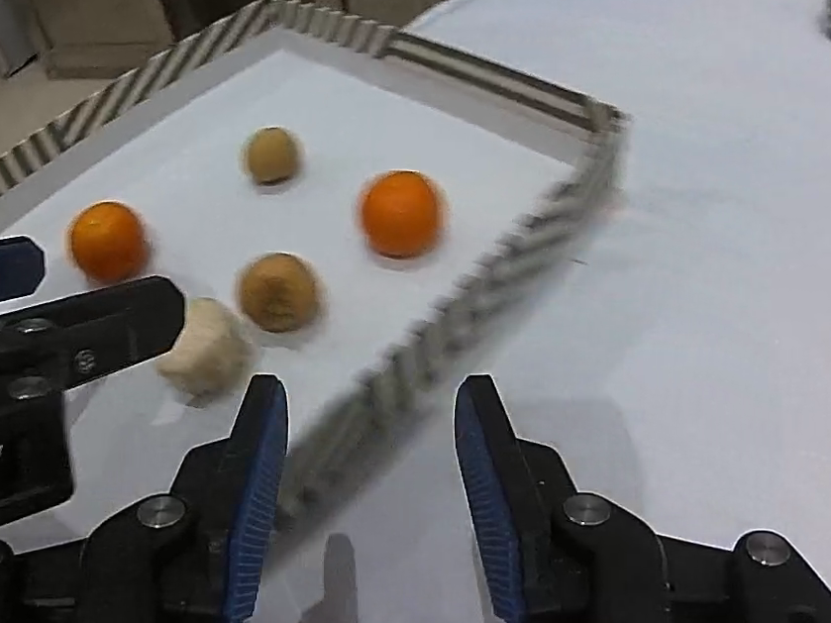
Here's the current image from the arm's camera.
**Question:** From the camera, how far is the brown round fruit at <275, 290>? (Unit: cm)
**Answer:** 19.9

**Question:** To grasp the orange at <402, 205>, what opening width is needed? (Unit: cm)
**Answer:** 3.1

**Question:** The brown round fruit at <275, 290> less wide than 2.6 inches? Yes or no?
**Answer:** yes

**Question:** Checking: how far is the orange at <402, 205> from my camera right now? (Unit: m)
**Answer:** 0.215

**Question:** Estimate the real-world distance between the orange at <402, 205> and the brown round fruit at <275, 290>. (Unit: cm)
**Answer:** 5.4

